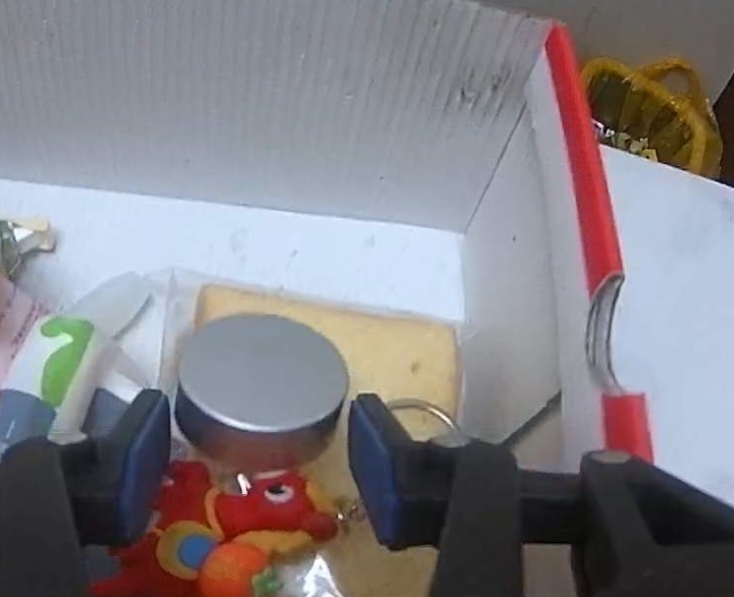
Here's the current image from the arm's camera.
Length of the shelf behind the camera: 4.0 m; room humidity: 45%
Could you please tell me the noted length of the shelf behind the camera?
It is 4.0 m.

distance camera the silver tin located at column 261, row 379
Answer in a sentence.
It's 15.0 cm away.

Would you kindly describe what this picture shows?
A gripper with dark jaws is positioned around a round, silver-topped container inside a white box with a red edge, which also holds a flat pale-yellow item in clear wrapping, a colourful red figure and other small items.

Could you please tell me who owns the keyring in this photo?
I'm sorry, but the photo doesn't show who owns it.

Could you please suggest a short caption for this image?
Gripper reaching for a round tin

